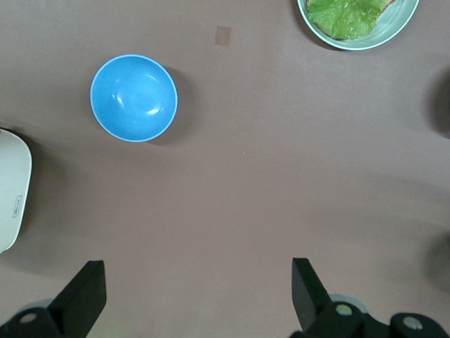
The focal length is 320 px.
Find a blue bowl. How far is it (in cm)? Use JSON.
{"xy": [133, 91], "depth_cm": 53.3}
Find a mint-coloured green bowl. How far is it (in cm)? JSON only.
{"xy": [399, 11], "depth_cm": 50.6}
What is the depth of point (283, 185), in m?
0.579
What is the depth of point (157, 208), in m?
0.587
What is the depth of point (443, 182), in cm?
58.0
